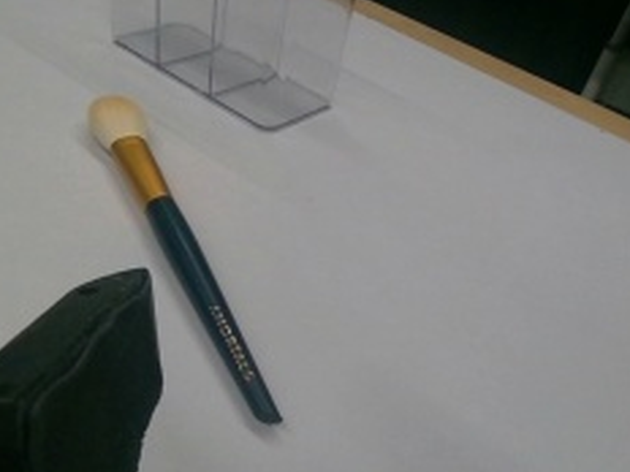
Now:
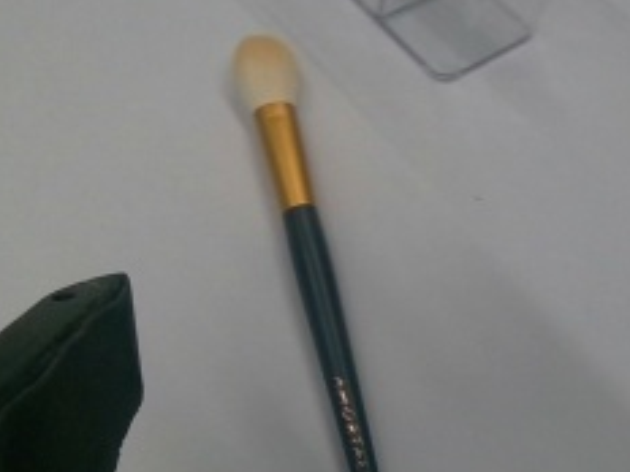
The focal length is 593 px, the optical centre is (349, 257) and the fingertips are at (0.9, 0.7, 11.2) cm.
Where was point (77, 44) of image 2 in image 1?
out of view
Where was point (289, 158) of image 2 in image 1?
[146, 170]
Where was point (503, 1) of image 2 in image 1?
[304, 86]
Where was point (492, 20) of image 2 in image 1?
[298, 96]
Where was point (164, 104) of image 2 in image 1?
[23, 149]
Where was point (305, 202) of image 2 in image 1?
[165, 195]
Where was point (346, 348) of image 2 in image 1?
[216, 291]
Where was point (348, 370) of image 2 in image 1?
[220, 304]
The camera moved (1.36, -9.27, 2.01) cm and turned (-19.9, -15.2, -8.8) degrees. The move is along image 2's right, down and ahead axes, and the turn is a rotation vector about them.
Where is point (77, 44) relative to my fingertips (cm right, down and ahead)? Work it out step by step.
Match in image 1: out of view, so can't triangulate
Depth: about 23.7 cm
Right of the camera: about -11.0 cm
Down from the camera: about -8.6 cm
Offset = (right, down, depth) - fingertips = (-11.0, -8.6, 23.7) - (0.9, 0.7, 11.2) = (-11.9, -9.3, 12.5) cm
Between the fingers? no
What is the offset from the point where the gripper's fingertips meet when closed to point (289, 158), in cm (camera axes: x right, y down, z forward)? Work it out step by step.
Match in image 1: (146, 170)
Lens distortion: small
Without the rotation = (146, 170) rotated by (19.9, 15.2, 8.8) degrees = (330, -72)
Parallax in y = -72 - 158 = -230 px
Pixels from centre = -72 - 257 = -329 px
Depth = (focal length * move down - pixels from centre * move ahead) / parallax = (593 * (-9.27) - (-329) * 2.01) / (-230) = (-5497.11 - (-661.29)) / (-230) = -4835.82 / (-230) = 21.0 cm
Right of the camera = (x - centre x) * depth / focal length = (289 - 349) * 21.0 / 593 = -2.1 cm
Down from the camera = (y - centre y) * depth / focal length = (158 - 257) * 21.0 / 593 = -3.5 cm
Offset = (right, down, depth) - fingertips = (-2.1, -3.5, 21.0) - (0.9, 0.7, 11.2) = (-3.0, -4.2, 9.8) cm
Between the fingers? no
